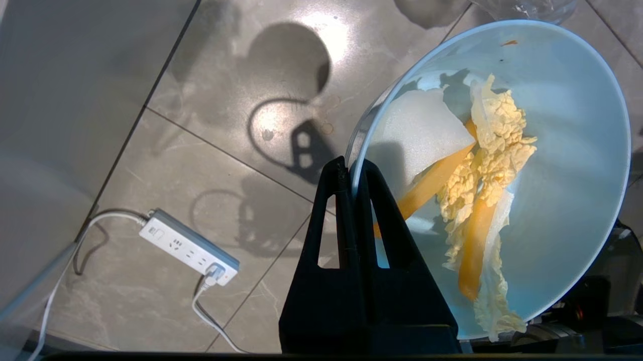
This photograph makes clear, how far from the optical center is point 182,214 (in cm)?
68.3

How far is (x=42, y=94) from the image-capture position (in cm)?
22.8

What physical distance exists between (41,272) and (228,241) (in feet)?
1.04

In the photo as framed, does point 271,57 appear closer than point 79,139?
No

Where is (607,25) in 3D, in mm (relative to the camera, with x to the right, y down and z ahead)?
(541, -302, 624)

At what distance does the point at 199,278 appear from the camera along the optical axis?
75.6 cm

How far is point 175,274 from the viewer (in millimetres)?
744

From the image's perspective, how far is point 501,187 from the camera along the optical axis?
15.2 centimetres

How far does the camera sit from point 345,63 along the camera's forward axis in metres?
0.60

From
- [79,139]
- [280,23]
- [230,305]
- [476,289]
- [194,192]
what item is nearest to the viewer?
[476,289]

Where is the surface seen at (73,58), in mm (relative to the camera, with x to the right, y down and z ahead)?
(-183, -92, 238)

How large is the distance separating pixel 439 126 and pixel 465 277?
0.07 meters

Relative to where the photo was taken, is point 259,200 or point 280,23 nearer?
point 280,23

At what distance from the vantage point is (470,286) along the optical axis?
146 mm

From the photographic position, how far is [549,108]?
0.14 meters

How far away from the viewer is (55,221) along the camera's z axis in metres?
0.42

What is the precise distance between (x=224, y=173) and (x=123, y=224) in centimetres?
24.3

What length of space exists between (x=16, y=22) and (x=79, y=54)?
0.260ft

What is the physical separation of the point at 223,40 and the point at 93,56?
0.33m

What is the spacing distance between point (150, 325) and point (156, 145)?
47.1cm

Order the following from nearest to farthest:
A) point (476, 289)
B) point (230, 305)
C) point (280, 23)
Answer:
point (476, 289), point (280, 23), point (230, 305)

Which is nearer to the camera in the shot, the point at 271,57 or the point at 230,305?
the point at 271,57

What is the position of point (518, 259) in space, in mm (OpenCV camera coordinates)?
(95, 37, 160)
